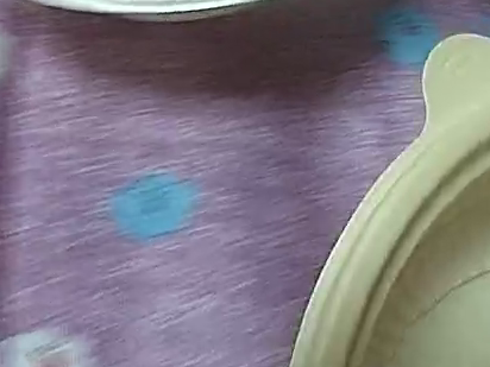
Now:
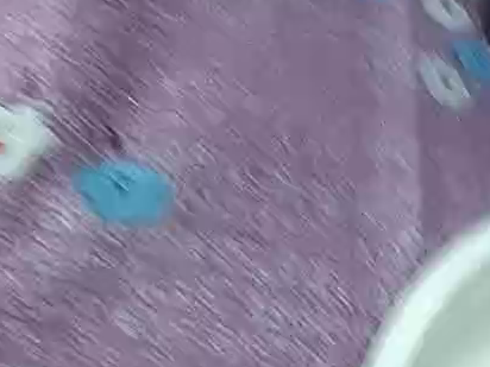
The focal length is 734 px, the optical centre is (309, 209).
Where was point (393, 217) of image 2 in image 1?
out of view
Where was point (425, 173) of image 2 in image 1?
out of view
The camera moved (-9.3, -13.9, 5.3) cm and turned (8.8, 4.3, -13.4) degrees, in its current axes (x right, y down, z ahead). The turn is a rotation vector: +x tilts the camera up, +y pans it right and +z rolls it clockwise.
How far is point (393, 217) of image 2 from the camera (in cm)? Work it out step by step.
Match in image 1: out of view, so can't triangulate
Depth by eye ≈ 18.2 cm
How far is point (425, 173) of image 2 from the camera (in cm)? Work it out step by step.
Match in image 1: out of view, so can't triangulate
Depth by eye ≈ 19.4 cm
